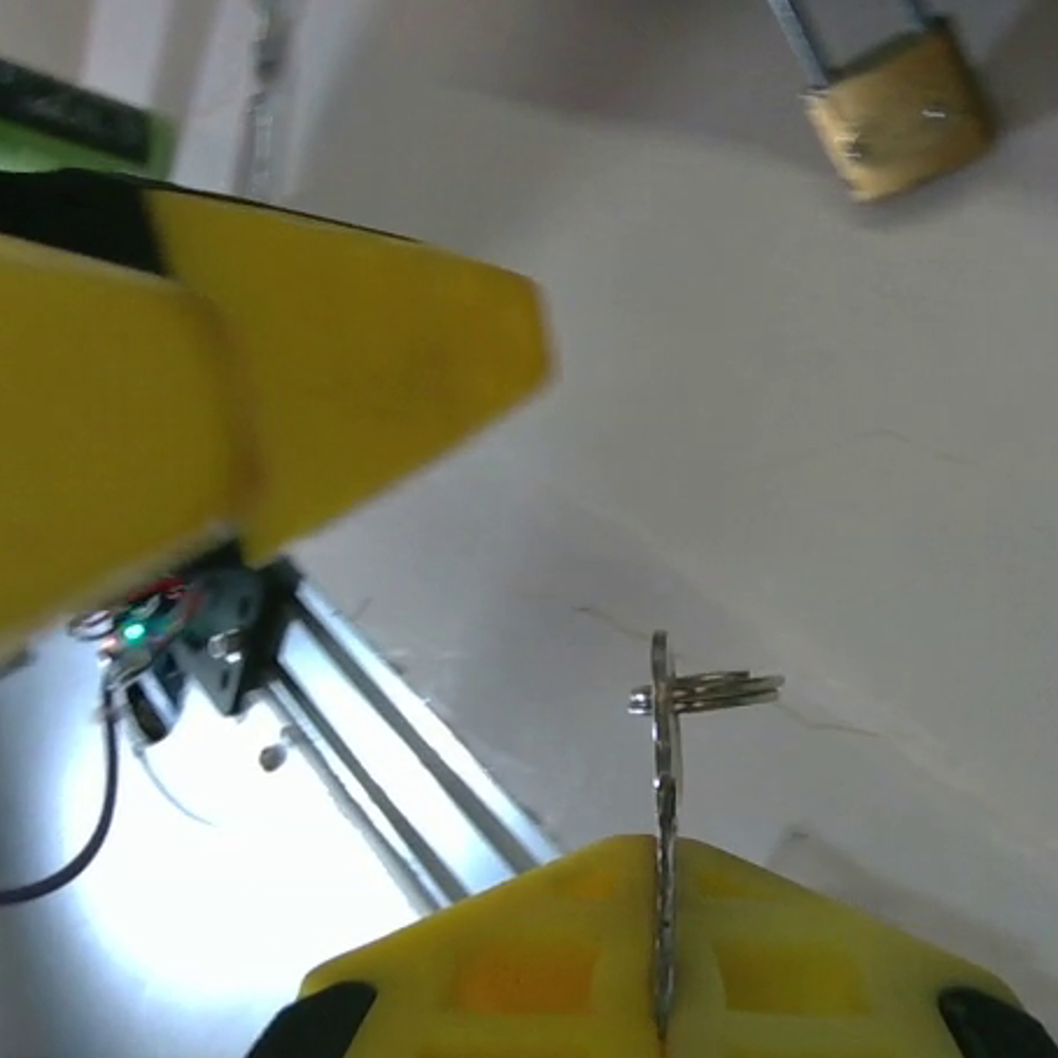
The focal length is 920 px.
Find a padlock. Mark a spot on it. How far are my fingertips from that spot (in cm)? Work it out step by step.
Where the fingertips would meet: pixel (658, 882), depth ≈ 9.4 cm
Padlock: pixel (900, 117), depth ≈ 17.5 cm
Ahead = object depth − fingertip depth = 17.5 − 9.4 = 8.1 cm
Right of the fingertips ≈ 4.8 cm
Down from the fingertips ≈ -11.8 cm
Distance = √(ahead² + right² + down²) = √(8.1² + 4.8² + (-11.8)²) = 15.1 cm
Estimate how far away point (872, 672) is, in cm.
19.8
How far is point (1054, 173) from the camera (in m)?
0.175
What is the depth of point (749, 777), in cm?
21.9
